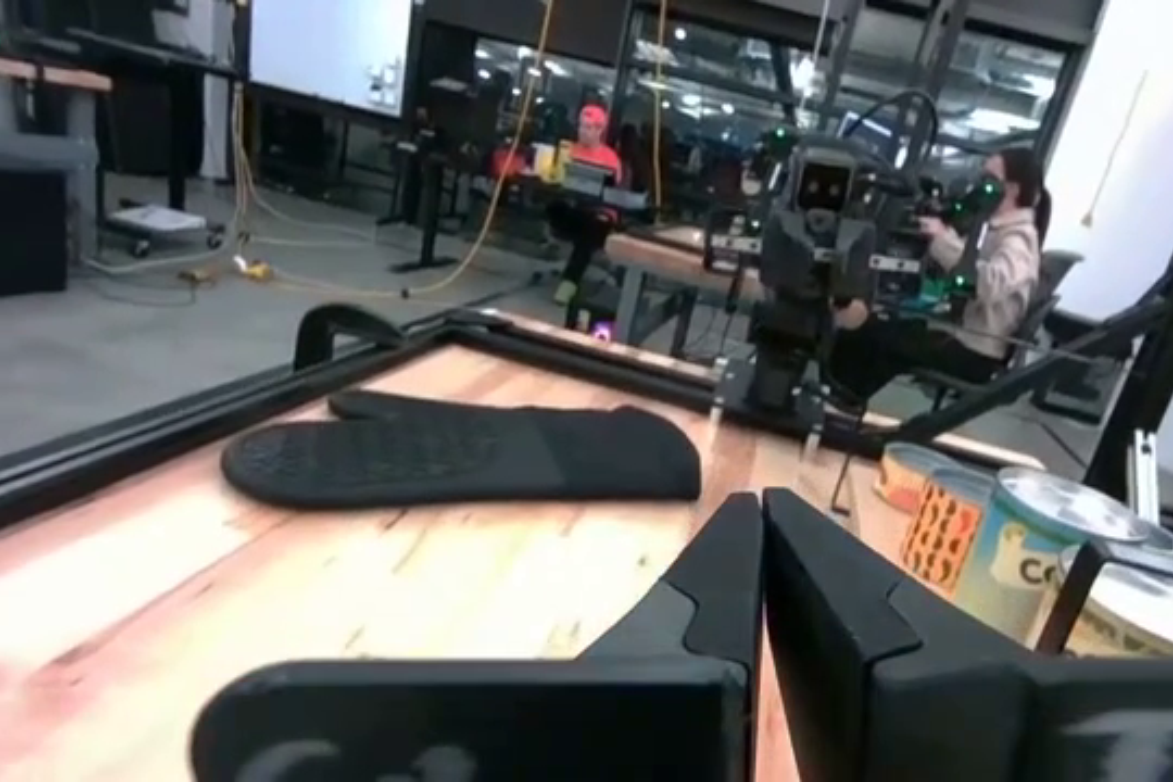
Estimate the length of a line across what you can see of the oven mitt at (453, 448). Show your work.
Actual size ≈ 33.9 cm
Edge pixels: (224, 455), (689, 441)
Apparent size = √((689 − 224)² + (455 − 441)²) = 465 px
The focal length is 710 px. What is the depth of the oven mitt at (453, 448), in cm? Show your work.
Depth = focal length × actual size / apparent size = 710 × 33.9 / 465 = 51.8 cm
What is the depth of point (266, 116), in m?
4.516
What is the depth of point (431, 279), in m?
4.004
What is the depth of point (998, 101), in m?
3.837
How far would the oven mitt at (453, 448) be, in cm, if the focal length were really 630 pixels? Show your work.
Depth = focal length × actual size / apparent size = 630 × 33.9 / 465 = 45.9 cm
